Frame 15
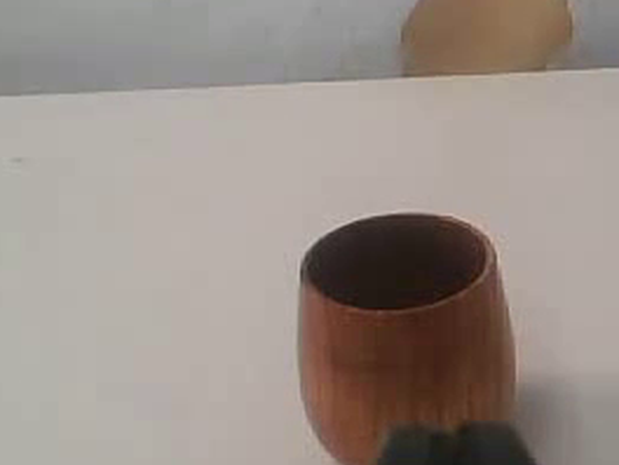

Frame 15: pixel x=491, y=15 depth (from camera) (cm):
71
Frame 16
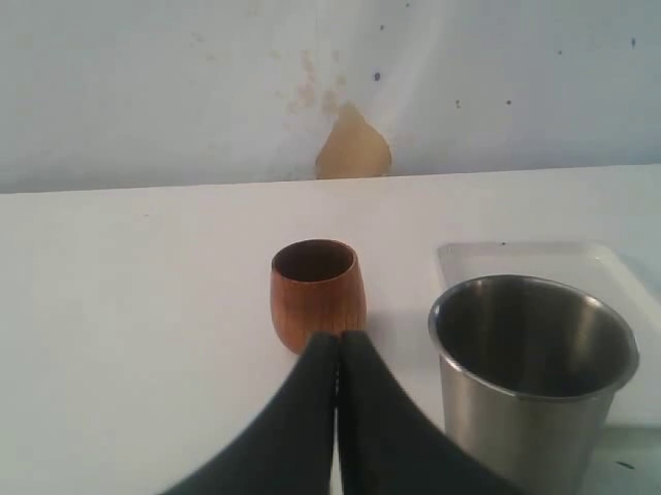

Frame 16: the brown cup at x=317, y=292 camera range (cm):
35
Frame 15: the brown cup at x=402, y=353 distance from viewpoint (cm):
36
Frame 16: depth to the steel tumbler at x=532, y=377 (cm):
32
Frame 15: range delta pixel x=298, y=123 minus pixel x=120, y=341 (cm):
17
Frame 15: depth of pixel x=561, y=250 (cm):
52
